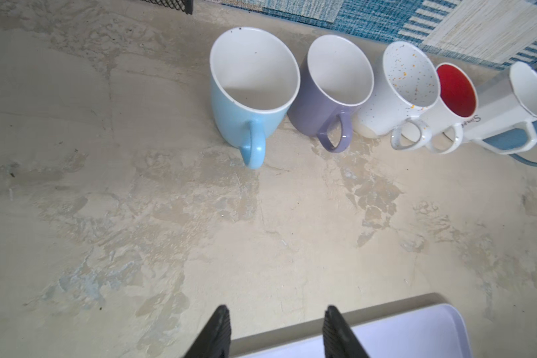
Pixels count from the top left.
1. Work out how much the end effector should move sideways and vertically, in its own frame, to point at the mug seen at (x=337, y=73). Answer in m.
right: 0.082 and up: 0.086
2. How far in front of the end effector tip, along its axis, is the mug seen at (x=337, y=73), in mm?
273
